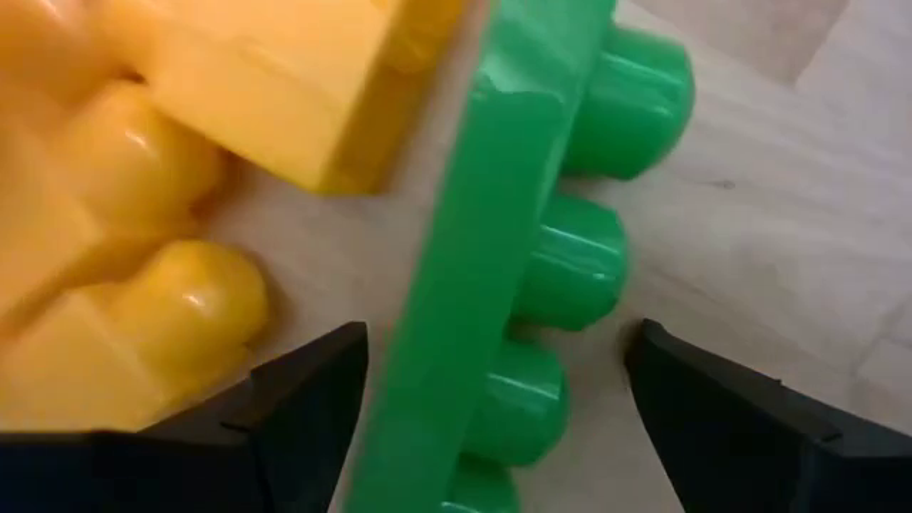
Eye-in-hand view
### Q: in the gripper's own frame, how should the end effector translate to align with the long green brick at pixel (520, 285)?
Move the gripper 0.1 centimetres right and 2.1 centimetres up.

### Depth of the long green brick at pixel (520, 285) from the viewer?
Approximately 8.7 centimetres.

